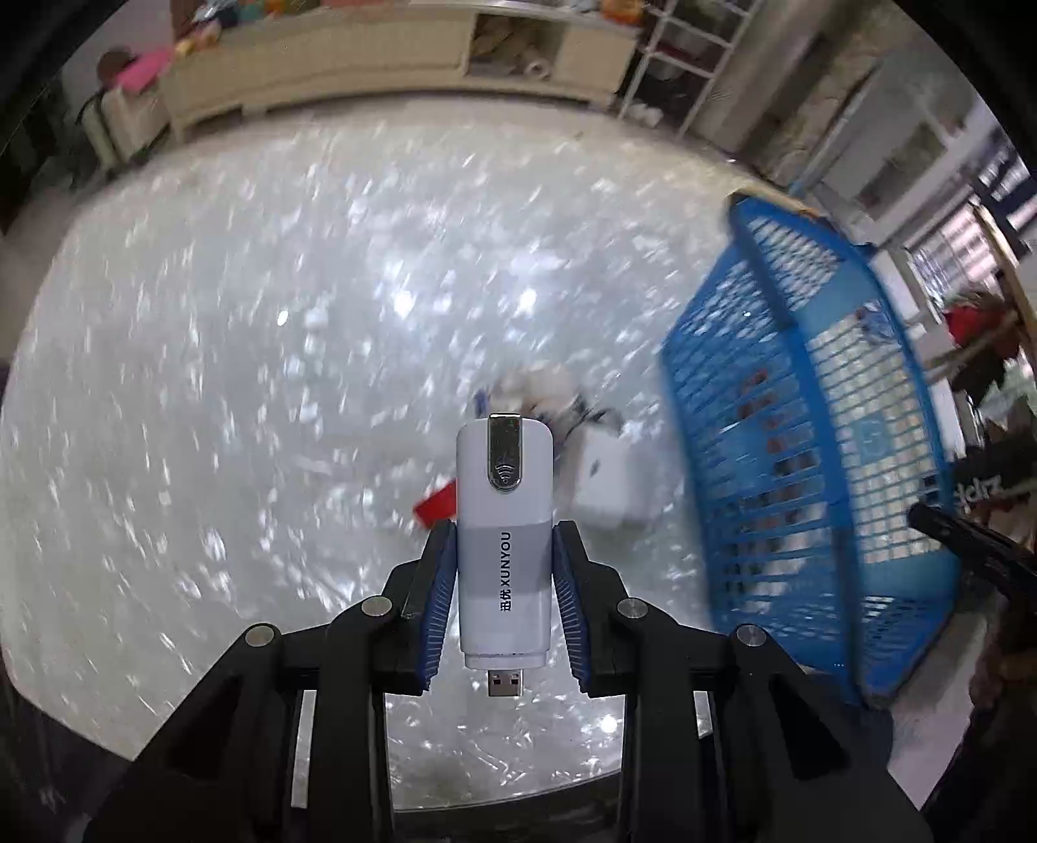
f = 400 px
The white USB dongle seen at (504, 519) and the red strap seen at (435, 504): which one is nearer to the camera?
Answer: white USB dongle
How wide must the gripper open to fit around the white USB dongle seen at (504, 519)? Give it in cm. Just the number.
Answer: 2.7
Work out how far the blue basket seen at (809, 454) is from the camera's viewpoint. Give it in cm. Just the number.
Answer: 15.1
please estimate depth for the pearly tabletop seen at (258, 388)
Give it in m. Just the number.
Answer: 0.231
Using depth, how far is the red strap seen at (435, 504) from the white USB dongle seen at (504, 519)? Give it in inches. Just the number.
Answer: 4.4
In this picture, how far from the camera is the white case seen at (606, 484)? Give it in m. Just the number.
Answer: 0.223
